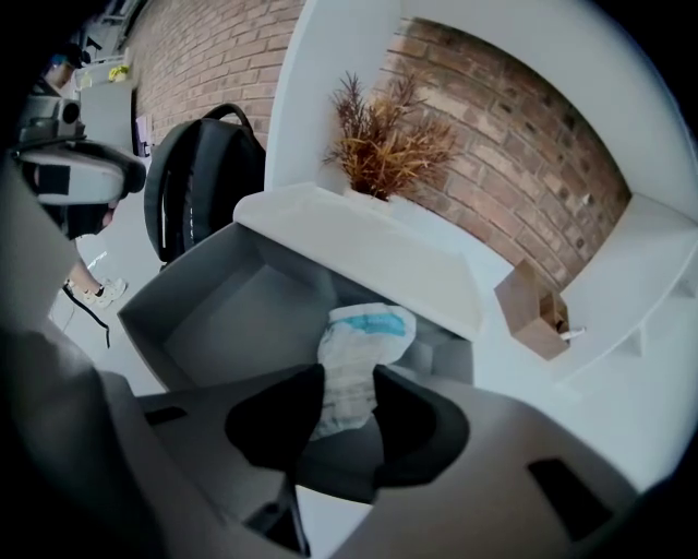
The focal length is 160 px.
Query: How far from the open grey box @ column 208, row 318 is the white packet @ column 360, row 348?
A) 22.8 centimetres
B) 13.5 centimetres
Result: B) 13.5 centimetres
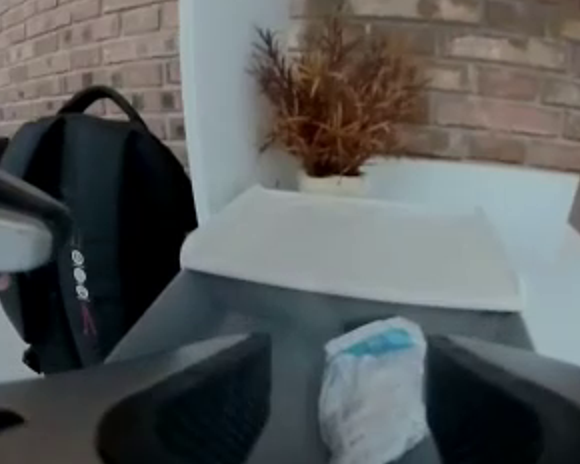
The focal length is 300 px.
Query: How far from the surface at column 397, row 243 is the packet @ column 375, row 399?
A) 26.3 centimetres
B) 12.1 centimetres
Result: B) 12.1 centimetres
